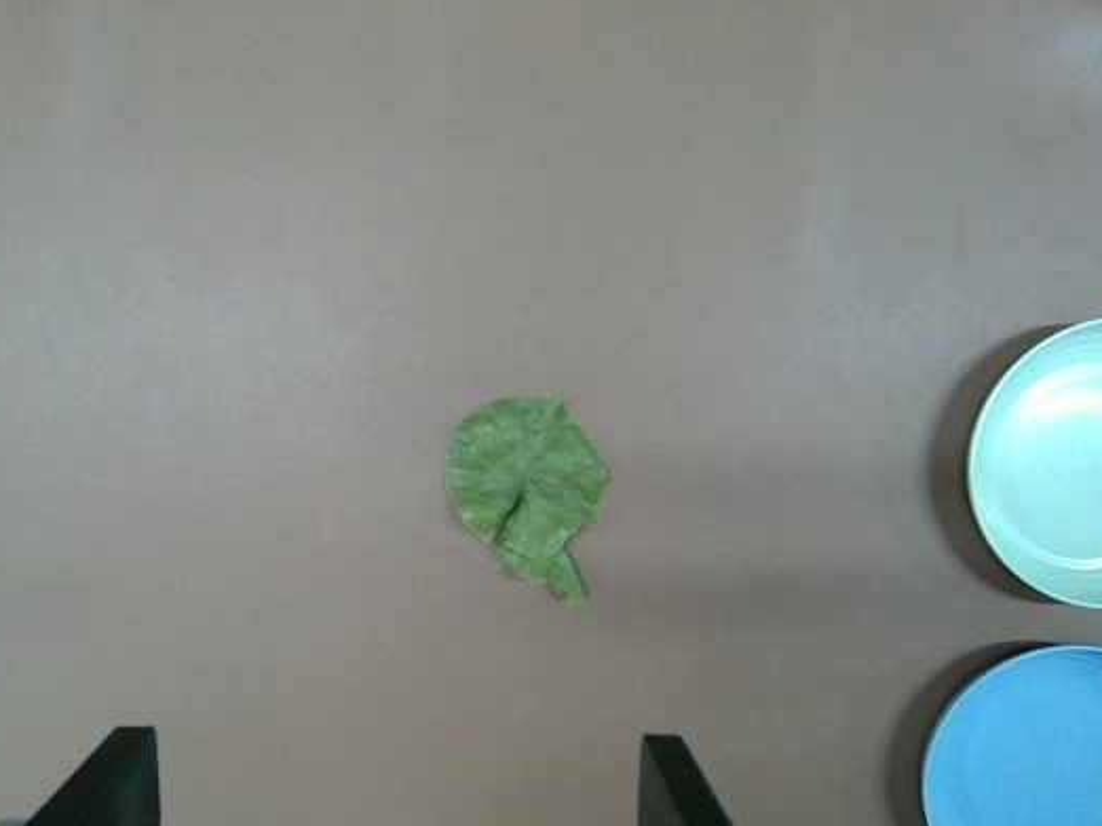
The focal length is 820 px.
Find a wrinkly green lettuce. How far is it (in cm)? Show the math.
Position in the image: (526, 478)
Endpoints: (508, 562), (541, 396)
Size in pixels = sqrt((541 - 508)^2 + (562 - 396)^2) = 169 px
Real size ≈ 11.9 cm
Distance from the camera = focal length * real size / size in pixels = 820 * 11.9 / 169 = 57.7 cm
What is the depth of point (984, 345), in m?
0.57
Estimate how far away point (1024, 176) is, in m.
0.56
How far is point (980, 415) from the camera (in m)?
0.55
